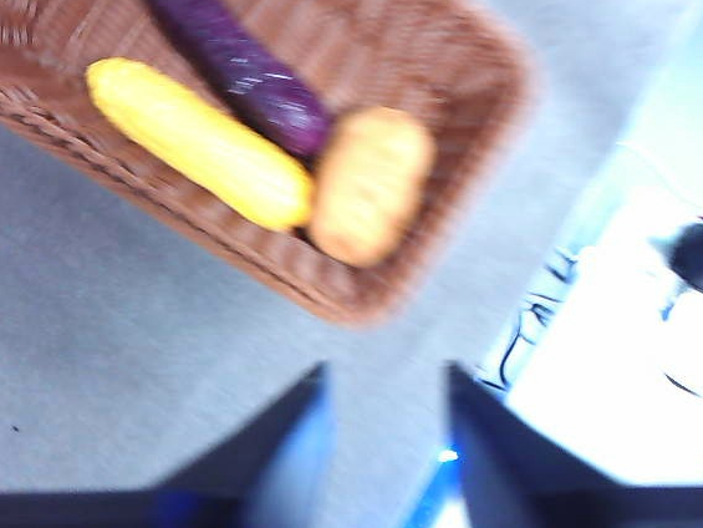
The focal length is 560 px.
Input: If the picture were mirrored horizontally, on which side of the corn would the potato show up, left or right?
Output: left
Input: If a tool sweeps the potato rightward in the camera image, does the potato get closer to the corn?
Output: no
